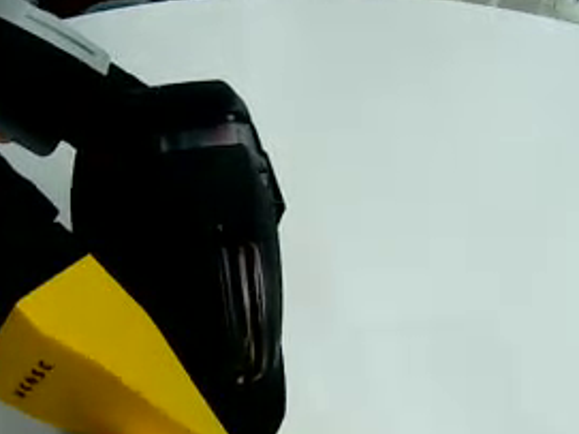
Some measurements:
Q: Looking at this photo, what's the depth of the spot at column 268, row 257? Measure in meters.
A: About 0.091 meters.
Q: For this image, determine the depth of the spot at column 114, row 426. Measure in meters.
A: That's 0.067 meters.
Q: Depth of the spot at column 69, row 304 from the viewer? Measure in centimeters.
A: Estimated at 6.3 centimeters.
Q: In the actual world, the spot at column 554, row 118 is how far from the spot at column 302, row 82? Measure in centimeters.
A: approx 19.1 centimeters
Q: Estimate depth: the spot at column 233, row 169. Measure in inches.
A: Maybe 3.5 inches.
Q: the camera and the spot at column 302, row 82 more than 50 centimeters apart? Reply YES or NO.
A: NO
